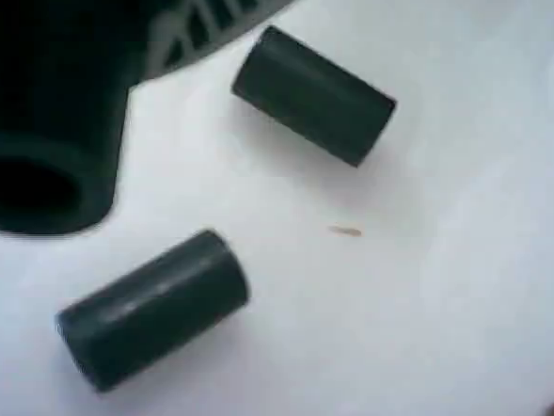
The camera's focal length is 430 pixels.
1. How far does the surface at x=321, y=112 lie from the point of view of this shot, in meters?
0.185
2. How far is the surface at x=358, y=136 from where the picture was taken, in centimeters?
18.8
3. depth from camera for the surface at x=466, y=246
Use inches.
9.6
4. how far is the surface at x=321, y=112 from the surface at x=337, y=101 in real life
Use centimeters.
0.8
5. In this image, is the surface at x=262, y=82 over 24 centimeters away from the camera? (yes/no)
No.
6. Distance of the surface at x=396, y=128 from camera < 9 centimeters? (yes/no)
No.
